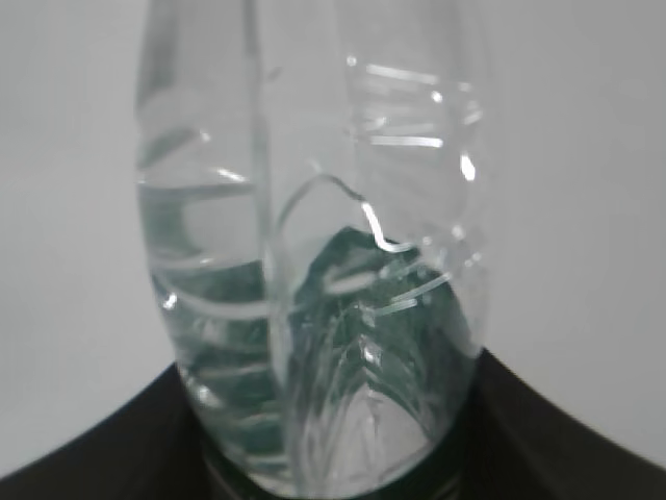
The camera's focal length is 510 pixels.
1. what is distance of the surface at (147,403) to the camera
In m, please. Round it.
0.08
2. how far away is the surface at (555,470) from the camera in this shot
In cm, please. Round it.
6
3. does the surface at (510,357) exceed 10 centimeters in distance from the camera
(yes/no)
Yes.
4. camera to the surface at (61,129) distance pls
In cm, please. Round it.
32
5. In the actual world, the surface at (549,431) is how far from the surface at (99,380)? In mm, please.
344
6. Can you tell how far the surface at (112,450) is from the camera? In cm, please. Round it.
7
